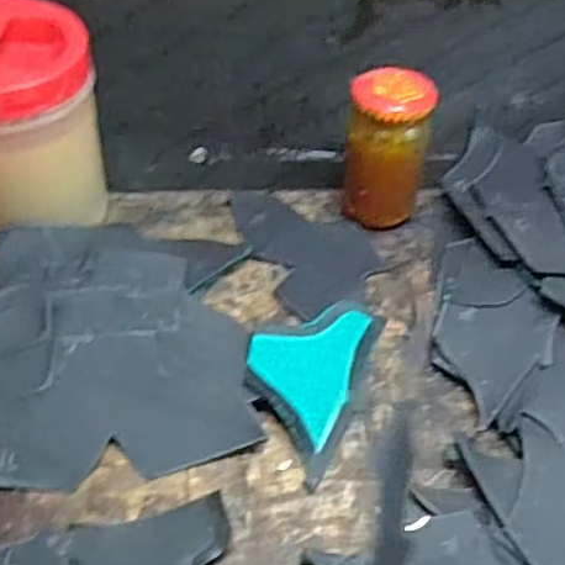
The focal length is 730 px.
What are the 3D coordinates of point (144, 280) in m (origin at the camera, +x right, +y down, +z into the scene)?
(-0.090, 0.001, 0.495)

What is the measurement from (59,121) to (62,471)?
0.783ft

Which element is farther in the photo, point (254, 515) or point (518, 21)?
point (518, 21)

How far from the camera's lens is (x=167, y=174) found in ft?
2.289

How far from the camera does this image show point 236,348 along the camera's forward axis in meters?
0.477

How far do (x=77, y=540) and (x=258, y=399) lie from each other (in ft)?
0.445

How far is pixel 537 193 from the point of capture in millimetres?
567

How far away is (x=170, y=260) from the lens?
20.25 inches

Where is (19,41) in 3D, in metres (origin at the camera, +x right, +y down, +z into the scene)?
(-0.176, -0.159, 0.530)

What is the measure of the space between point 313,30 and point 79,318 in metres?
0.296

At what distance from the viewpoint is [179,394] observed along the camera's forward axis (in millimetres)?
455

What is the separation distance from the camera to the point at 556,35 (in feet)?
1.995

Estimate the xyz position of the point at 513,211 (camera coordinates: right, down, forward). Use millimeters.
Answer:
(174, -51, 555)

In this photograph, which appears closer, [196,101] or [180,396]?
[180,396]

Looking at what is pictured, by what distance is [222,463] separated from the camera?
44.2 cm

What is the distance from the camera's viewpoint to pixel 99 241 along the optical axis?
21.12 inches

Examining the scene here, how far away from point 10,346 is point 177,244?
16.3cm

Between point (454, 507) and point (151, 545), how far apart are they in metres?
0.175

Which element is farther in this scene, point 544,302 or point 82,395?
point 544,302

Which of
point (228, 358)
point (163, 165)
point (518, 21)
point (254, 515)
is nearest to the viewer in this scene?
point (254, 515)

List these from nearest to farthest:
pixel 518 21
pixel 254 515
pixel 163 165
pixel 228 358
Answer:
1. pixel 254 515
2. pixel 228 358
3. pixel 518 21
4. pixel 163 165

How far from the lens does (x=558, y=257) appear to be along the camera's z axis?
51.5cm

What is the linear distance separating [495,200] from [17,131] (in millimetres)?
349
